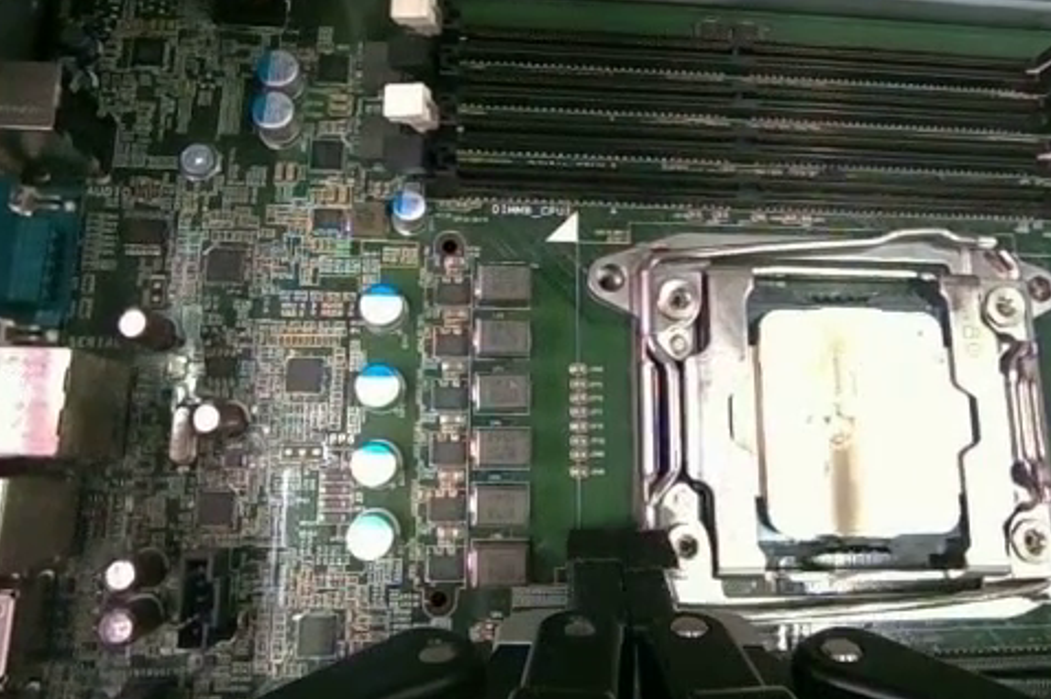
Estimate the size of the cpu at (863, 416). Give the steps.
True size ≈ 4.4 cm
Opposite edges: (861, 307), (866, 538)
Apparent size = √((866 − 861)² + (538 − 307)²) = 231 px
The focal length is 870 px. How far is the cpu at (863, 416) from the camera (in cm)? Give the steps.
Depth = focal length × true size ÷ apparent size = 870 × 4.4 ÷ 231 = 16.6 cm
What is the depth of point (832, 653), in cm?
10.6
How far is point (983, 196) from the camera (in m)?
0.192
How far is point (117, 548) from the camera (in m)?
0.155
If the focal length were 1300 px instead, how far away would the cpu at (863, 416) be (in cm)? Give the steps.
Depth = focal length × true size ÷ apparent size = 1300 × 4.4 ÷ 231 = 24.8 cm
